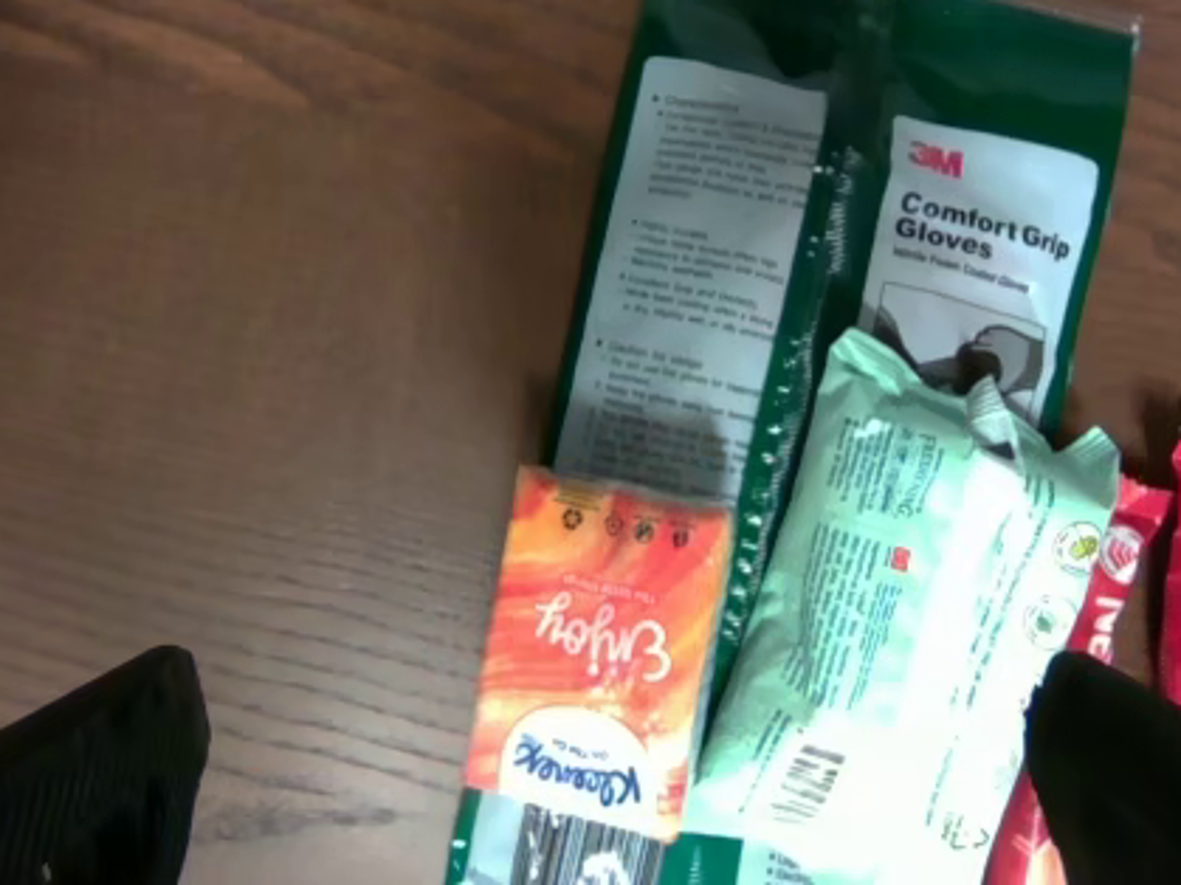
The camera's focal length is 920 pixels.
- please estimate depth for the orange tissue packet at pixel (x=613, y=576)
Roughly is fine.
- ~8in
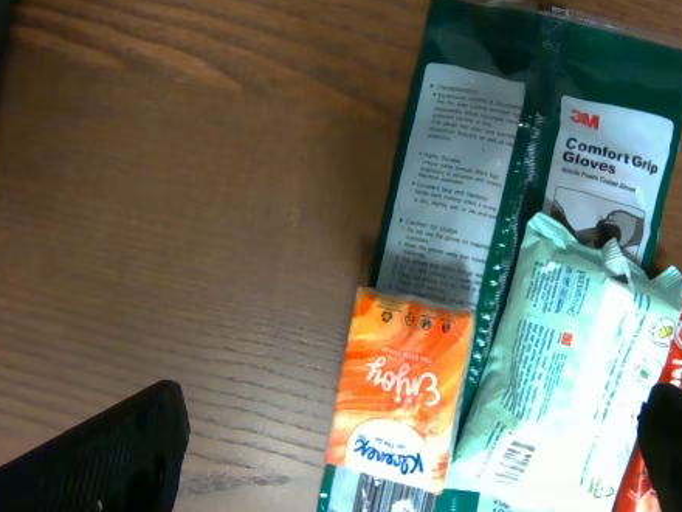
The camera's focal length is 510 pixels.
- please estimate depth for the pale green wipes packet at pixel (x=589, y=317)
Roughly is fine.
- ~8in
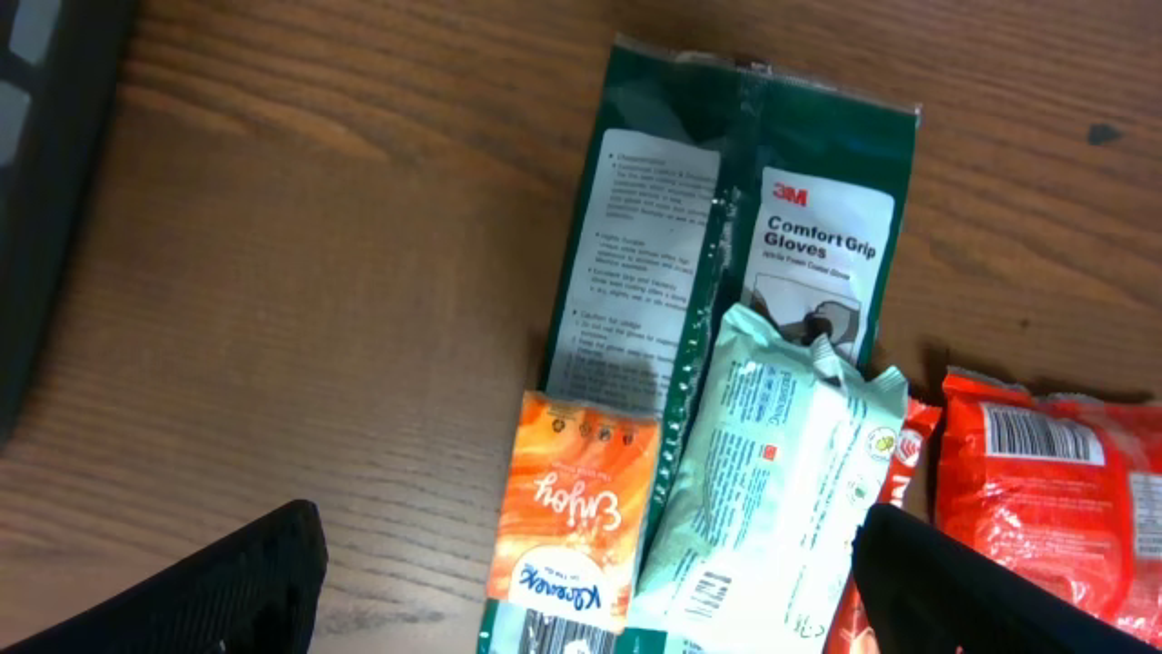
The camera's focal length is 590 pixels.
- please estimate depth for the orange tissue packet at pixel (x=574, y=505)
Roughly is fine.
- ~8in
